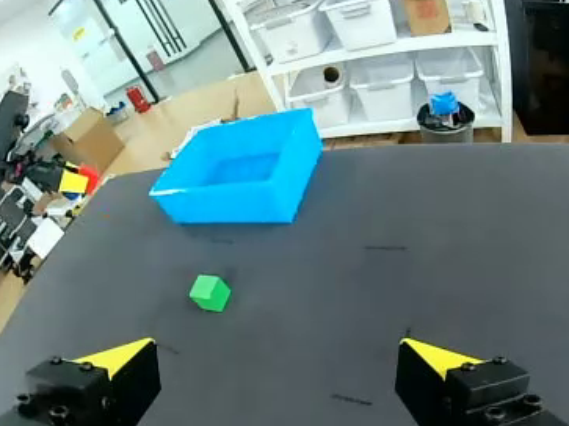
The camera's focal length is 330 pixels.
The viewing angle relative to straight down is 51°.
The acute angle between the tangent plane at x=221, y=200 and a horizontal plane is 90°.
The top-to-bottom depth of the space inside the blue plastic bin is 0.07m.
